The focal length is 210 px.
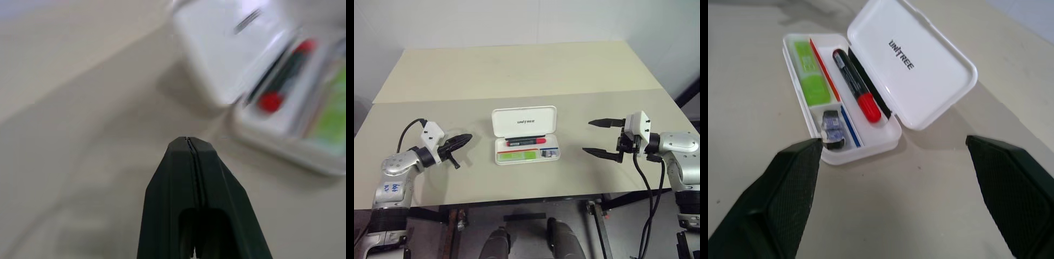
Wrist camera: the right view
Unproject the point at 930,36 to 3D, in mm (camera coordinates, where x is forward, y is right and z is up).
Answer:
(220, 54, 98)

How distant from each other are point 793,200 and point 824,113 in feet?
0.548

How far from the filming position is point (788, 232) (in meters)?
0.064

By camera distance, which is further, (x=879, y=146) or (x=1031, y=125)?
(x=1031, y=125)

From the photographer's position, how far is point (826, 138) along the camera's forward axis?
0.209m

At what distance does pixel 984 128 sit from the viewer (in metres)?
0.278

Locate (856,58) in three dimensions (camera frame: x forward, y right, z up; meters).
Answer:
(0.287, -0.030, 0.097)

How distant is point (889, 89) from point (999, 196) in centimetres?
20.0

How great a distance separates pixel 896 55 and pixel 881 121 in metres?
0.081

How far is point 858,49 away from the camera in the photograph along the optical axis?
300mm

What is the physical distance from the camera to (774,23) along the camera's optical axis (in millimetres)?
325

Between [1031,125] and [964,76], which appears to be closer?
[964,76]

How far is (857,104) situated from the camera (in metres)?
0.263

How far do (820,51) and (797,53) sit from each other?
4.0cm

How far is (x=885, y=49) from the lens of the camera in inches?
10.50

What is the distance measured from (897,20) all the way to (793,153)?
23.3cm

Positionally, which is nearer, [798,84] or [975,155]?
[975,155]

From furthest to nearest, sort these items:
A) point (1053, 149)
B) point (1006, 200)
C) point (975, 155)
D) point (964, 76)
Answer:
point (1053, 149)
point (964, 76)
point (975, 155)
point (1006, 200)

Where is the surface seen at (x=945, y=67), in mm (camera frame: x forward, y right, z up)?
(211, 66, 62)

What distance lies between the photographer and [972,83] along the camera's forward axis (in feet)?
0.640

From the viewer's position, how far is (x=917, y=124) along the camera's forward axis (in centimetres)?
22.9

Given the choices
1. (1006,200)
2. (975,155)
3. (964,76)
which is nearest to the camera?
(1006,200)

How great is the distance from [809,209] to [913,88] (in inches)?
7.28
